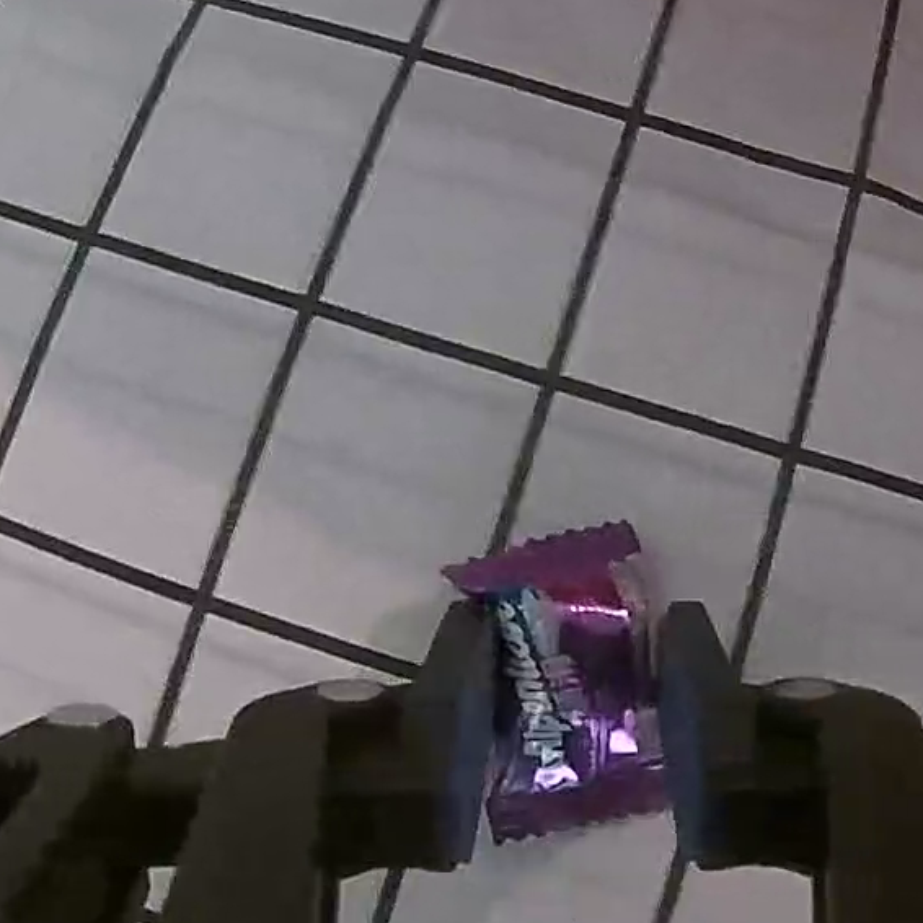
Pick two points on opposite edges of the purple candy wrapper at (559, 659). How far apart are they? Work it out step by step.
Physical span ~ 3.8 cm
Edges: (537, 538), (589, 824)
Span in the image = sqrt((589 - 537)**2 + (824 - 538)**2) = 291 px
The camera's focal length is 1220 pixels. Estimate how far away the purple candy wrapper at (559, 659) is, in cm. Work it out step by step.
Distance from the camera = focal length * physical span / span in the image = 1220 * 3.8 / 291 = 15.9 cm
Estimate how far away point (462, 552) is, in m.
0.173
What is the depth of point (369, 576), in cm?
17.1
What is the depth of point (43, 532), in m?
0.168
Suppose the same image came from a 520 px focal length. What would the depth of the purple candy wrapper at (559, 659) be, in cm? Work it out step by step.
Distance from the camera = focal length * physical span / span in the image = 520 * 3.8 / 291 = 6.8 cm
